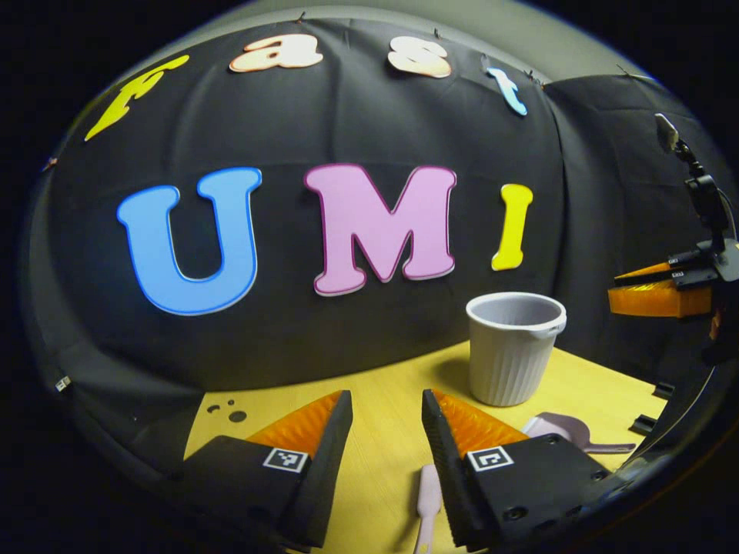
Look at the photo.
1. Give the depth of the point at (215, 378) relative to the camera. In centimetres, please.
It's about 45.0 centimetres away.
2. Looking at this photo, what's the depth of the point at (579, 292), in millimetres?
It's roughly 701 millimetres from the lens.
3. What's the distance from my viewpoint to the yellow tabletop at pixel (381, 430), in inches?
16.7 inches from the camera.
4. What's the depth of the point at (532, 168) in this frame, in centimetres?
The point at (532, 168) sits about 52.6 centimetres away.
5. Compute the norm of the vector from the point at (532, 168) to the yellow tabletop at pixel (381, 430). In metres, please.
Just about 0.850 metres.
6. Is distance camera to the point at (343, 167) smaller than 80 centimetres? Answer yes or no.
yes
